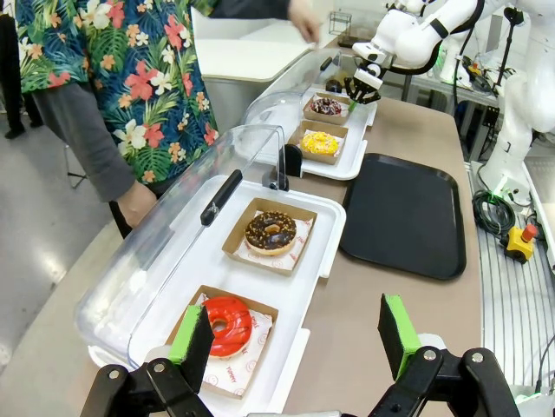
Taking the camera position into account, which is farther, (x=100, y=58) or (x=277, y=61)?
(x=277, y=61)

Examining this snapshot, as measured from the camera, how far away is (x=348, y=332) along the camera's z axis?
1.492ft

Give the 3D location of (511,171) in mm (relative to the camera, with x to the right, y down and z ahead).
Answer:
(767, -180, 854)

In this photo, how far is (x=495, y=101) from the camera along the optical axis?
1404mm

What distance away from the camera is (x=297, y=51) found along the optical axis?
1.349 metres

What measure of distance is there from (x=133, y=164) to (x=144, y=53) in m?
0.223

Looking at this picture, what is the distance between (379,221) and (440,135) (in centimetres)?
47.6

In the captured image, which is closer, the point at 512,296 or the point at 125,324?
the point at 125,324

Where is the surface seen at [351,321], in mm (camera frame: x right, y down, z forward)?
(106, 150, 467)

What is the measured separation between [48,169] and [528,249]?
311.1 cm

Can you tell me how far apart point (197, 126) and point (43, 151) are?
271.6 centimetres

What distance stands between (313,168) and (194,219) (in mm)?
384

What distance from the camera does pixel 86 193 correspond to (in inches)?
75.33

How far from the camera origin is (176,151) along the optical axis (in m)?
0.645

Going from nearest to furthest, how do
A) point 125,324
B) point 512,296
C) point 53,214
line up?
point 125,324, point 512,296, point 53,214

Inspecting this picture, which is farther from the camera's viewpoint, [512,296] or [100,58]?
[512,296]

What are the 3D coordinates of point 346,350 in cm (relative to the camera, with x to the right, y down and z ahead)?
(9.3, 18.6, 43.4)

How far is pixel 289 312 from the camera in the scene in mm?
474

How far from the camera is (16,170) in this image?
7.078 ft

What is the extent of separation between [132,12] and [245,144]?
336 mm

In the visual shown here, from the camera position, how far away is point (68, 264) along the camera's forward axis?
1516mm

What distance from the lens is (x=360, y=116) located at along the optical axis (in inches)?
35.73

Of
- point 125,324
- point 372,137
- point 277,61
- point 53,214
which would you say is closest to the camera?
point 125,324
